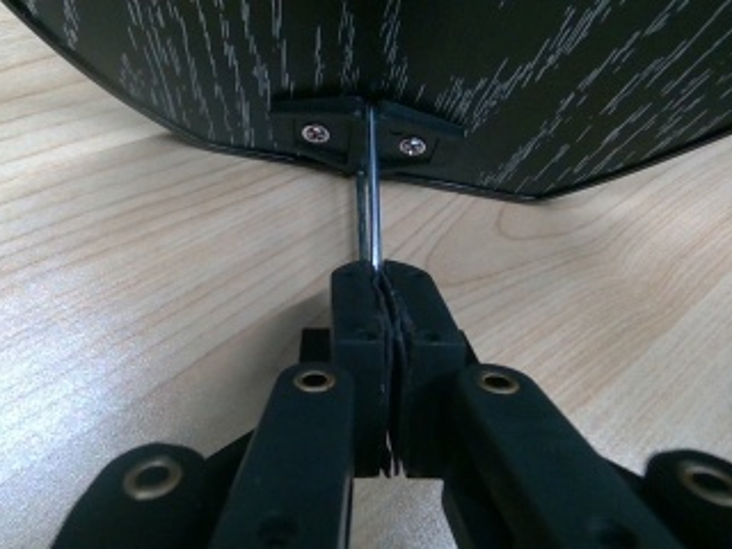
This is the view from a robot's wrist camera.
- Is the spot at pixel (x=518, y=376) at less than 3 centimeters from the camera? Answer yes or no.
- No.
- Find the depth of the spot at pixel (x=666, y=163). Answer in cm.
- Roughly 17.7 centimeters.
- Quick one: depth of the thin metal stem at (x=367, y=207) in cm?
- 10.4 centimeters or so.
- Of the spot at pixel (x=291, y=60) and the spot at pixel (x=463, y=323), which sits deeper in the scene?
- the spot at pixel (x=463, y=323)
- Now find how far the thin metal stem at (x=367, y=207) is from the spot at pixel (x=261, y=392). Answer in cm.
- I'd say 4.5 centimeters.
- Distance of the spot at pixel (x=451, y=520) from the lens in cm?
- The spot at pixel (x=451, y=520) sits about 7.4 centimeters away.
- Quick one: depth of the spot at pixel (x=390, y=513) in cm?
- The spot at pixel (x=390, y=513) sits about 9.7 centimeters away.
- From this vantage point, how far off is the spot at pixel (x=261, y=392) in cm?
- The camera is 10.5 centimeters from the spot at pixel (x=261, y=392).
